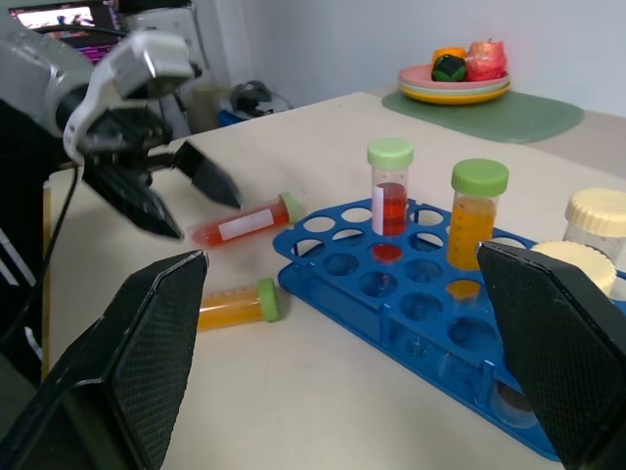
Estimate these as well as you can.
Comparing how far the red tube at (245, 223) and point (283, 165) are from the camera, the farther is point (283, 165).
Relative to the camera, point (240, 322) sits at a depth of 30.4 cm.
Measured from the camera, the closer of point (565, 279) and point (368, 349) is point (565, 279).
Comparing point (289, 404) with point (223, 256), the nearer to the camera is point (289, 404).
